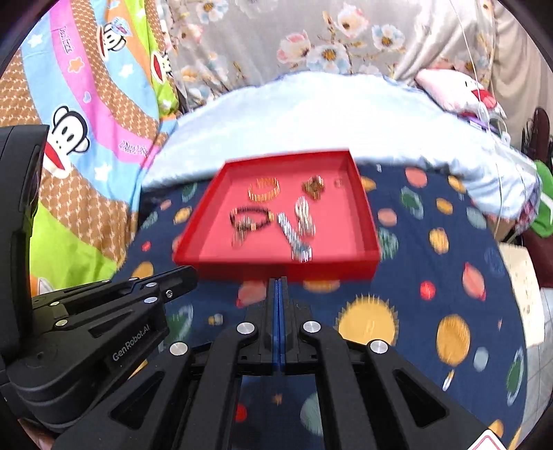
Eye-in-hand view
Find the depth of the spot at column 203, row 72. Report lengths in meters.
0.865

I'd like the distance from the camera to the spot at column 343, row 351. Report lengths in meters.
0.063

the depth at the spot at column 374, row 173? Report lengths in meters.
0.356

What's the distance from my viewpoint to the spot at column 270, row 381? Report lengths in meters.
0.175

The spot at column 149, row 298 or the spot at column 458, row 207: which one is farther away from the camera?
spot at column 458, row 207

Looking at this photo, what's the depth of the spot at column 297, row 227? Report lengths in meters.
0.308

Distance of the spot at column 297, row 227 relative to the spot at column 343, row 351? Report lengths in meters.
0.250

